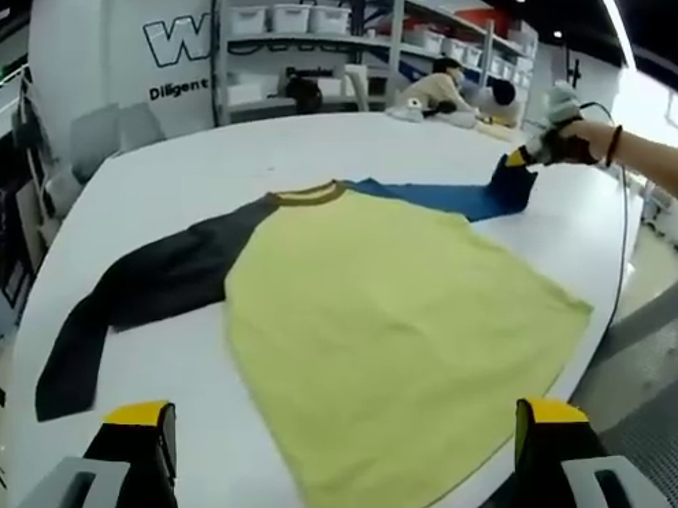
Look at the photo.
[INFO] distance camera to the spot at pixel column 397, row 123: 1.050 m.
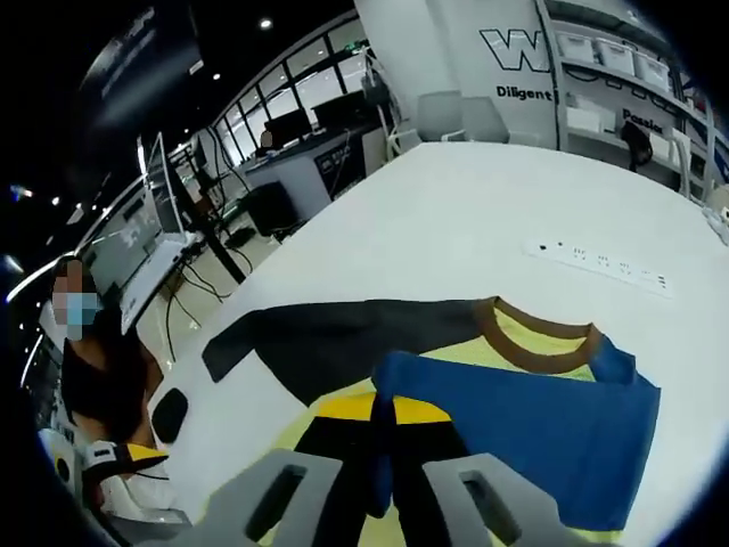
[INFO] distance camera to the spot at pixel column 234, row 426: 0.213 m.
